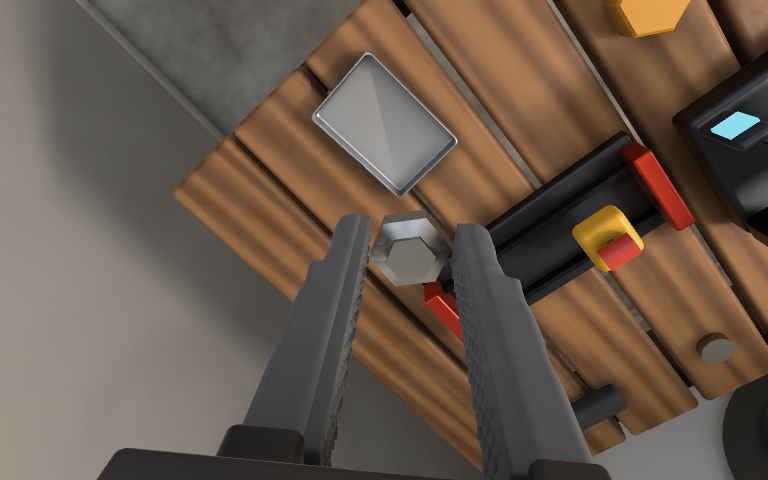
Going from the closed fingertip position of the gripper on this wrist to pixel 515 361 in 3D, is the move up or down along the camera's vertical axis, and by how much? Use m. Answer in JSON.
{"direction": "down", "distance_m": 0.025}

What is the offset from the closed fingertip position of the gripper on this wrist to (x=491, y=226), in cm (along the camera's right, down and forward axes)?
(11.4, -1.6, 36.6)

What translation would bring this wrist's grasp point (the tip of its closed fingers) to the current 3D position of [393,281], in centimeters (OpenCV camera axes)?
(-0.6, 1.5, 0.5)

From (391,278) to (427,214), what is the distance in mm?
27

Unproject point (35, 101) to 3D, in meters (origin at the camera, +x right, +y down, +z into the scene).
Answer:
(-0.603, -0.239, 0.802)

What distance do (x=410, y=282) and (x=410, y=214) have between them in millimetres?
26

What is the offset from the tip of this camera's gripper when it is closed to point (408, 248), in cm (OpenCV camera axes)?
(-0.1, 0.3, -0.6)

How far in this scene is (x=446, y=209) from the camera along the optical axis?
1.763ft

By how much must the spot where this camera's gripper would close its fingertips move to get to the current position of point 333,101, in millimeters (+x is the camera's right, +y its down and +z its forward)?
(-63, -145, 317)

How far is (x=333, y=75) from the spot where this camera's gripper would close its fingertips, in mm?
356

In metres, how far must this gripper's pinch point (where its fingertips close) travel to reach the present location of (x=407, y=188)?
0.350

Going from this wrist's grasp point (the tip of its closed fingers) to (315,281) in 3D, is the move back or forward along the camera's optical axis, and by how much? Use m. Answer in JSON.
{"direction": "back", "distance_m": 0.047}

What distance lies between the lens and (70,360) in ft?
1.922

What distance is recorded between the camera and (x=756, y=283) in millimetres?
567

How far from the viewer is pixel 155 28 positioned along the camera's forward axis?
118.8 centimetres

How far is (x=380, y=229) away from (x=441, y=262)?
2.5cm

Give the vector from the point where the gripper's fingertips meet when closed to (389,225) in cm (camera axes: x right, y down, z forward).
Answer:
(-0.8, -0.5, -0.5)

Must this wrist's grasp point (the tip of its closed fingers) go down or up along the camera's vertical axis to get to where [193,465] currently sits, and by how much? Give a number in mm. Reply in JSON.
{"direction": "down", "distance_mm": 29}

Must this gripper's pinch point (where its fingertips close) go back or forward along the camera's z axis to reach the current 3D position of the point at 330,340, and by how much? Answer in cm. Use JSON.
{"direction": "back", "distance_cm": 6.8}

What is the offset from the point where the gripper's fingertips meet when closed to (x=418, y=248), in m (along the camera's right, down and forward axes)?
(0.002, 0.003, -0.006)
